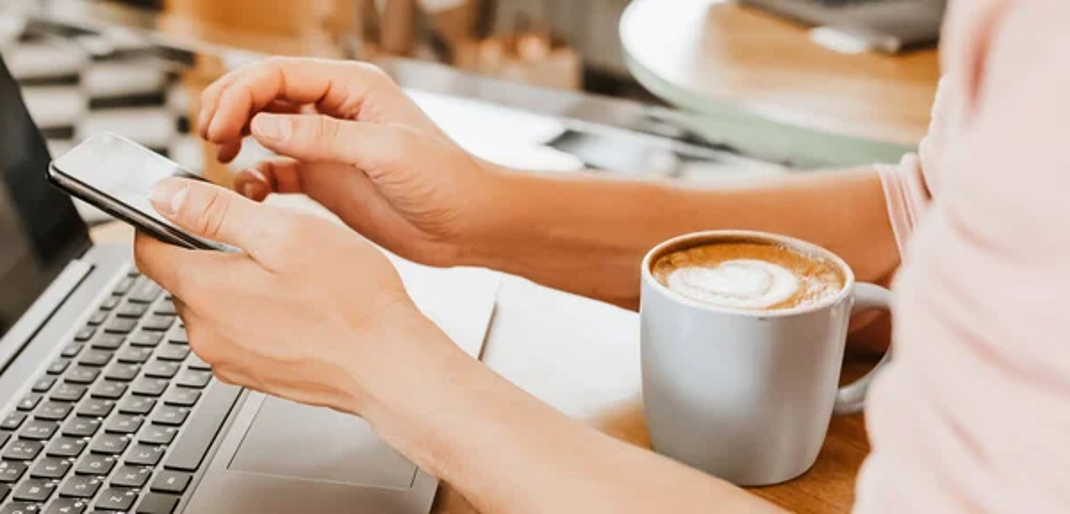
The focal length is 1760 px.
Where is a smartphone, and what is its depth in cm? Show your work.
Position in the image: (125, 184)
Endpoints: (66, 152), (234, 250)
Size in pixels = sqrt((234 - 66)^2 + (250 - 152)^2) = 194 px
True size ≈ 8.3 cm
Distance from the camera = focal length * true size / size in pixels = 1760 * 8.3 / 194 = 75.3 cm
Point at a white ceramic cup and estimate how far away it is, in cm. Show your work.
Position in the image: (748, 372)
Endpoints: (644, 406), (890, 306)
Size in pixels = sqrt((890 - 644)^2 + (406 - 306)^2) = 266 px
True size ≈ 11.3 cm
Distance from the camera = focal length * true size / size in pixels = 1760 * 11.3 / 266 = 74.8 cm
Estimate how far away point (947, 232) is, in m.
0.582
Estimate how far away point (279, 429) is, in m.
0.789
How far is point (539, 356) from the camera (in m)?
0.870
